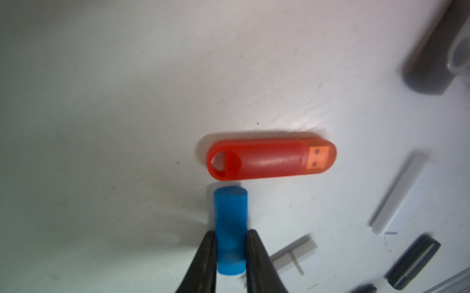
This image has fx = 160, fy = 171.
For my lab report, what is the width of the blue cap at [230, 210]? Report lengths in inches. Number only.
0.7
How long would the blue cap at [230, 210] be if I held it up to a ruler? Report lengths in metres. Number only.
0.049
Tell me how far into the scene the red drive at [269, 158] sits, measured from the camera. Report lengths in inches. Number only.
2.9
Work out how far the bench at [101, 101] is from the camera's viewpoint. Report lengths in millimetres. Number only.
62
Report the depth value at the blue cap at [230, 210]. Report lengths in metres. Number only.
0.082
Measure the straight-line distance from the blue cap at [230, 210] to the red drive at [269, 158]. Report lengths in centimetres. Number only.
3.2
